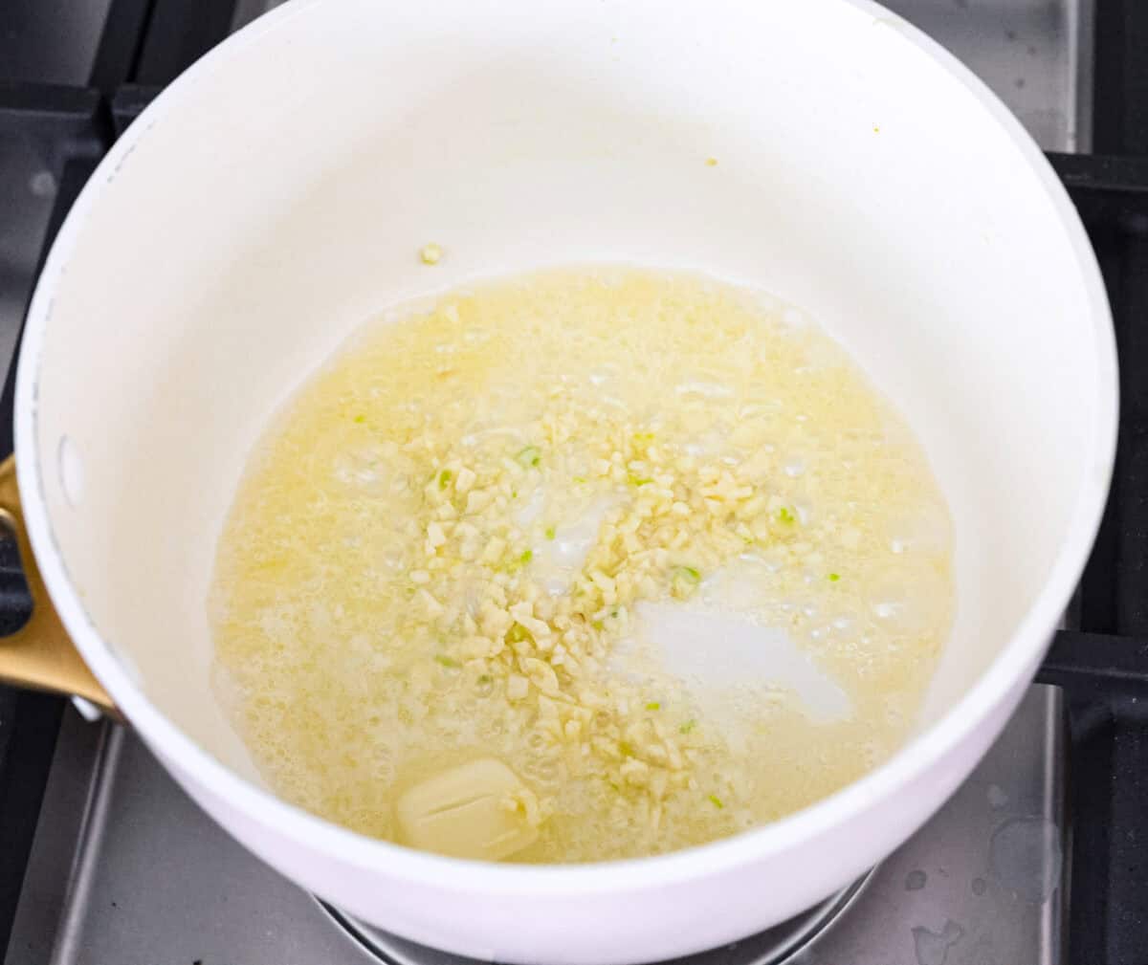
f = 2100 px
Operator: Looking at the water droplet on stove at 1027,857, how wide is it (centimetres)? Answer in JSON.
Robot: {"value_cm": 2}
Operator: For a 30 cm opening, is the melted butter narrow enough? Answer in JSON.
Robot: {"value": true}
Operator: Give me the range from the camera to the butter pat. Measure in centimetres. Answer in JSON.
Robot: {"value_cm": 42}
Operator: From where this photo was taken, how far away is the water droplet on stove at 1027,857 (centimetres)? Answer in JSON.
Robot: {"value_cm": 43}
